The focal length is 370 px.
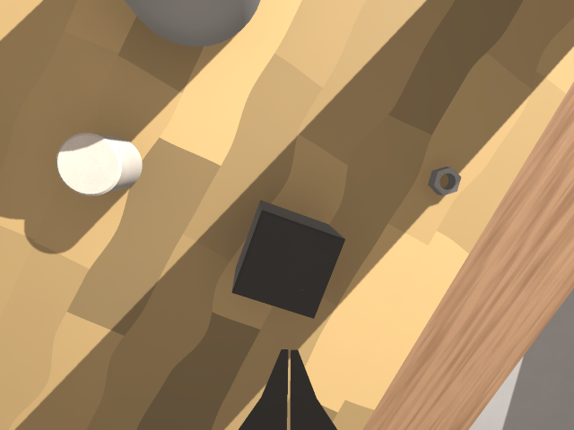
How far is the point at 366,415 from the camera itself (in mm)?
263

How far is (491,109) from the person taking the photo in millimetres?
237

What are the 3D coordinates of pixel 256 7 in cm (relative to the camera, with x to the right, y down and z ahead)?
(-1.8, -11.8, 21.0)

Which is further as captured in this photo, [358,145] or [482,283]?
[482,283]

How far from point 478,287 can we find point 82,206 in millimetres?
264

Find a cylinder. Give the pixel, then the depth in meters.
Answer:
[98, 164], 0.185 meters

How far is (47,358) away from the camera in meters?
0.236

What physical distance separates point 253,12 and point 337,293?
0.180 m

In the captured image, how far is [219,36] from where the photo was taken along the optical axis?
0.672 feet

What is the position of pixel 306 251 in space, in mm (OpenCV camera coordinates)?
(10, 19, 192)

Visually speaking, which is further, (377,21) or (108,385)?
(108,385)

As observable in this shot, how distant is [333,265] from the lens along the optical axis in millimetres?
195

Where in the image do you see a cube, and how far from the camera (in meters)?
(287, 260), 0.192 meters

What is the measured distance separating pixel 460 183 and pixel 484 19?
101mm

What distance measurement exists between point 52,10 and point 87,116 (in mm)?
59

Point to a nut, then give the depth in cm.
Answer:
(451, 184), 23.7 cm

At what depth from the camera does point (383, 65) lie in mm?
227

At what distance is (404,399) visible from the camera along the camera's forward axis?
0.869 ft

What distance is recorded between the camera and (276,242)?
19.0 centimetres
